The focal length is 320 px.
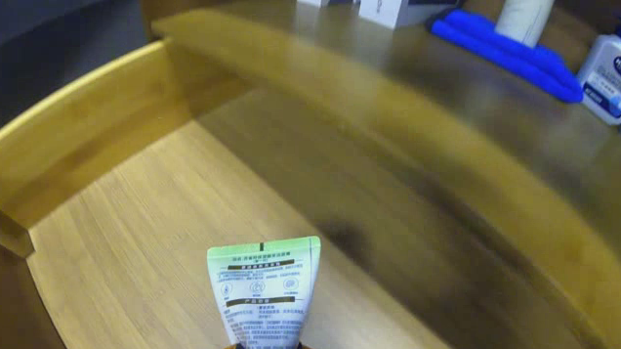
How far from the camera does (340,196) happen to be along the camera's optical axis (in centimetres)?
24.5

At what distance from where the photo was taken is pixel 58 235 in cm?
19.6

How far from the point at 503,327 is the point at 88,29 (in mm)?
894

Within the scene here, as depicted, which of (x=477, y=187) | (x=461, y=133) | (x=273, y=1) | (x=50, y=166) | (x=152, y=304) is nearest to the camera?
(x=477, y=187)

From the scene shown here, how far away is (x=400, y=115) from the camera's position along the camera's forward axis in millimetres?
141

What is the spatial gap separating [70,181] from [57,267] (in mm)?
85

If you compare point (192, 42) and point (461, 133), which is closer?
point (461, 133)

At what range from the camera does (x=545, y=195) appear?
11.9cm

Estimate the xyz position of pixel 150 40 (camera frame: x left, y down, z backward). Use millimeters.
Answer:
(127, -136, -224)

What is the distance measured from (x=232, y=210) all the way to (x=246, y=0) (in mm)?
221

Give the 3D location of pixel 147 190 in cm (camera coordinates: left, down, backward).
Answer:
(12.9, 1.1, -23.3)

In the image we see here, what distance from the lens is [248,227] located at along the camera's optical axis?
218 mm

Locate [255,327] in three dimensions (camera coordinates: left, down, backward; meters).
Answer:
(0.022, 0.074, -0.119)

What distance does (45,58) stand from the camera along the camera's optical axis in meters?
0.493

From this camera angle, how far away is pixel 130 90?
21.9cm

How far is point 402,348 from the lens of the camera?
0.166m

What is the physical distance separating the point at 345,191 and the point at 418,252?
0.078 metres

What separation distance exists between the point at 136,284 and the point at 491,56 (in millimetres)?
330

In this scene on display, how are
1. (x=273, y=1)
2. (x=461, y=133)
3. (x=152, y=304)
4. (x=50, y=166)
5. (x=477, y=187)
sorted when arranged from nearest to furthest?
(x=477, y=187)
(x=461, y=133)
(x=152, y=304)
(x=50, y=166)
(x=273, y=1)

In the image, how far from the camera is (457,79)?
0.585ft

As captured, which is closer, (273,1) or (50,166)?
(50,166)

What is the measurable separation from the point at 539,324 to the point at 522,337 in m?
0.024

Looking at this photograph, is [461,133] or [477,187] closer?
[477,187]
